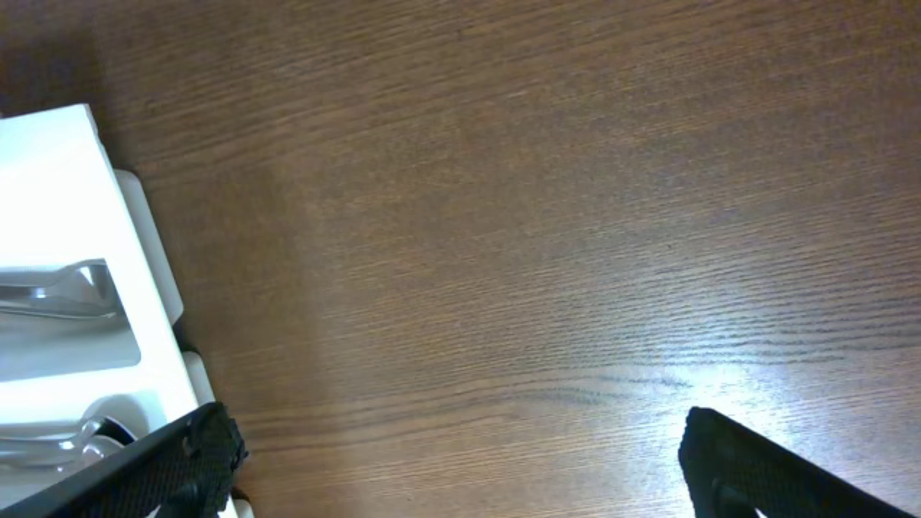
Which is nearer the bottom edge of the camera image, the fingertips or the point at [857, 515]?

the point at [857, 515]

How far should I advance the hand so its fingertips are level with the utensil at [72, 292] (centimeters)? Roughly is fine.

approx. 15 cm

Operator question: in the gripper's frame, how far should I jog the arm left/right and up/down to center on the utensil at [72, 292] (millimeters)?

left by 216 mm; down by 54 mm

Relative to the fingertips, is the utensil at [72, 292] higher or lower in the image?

higher

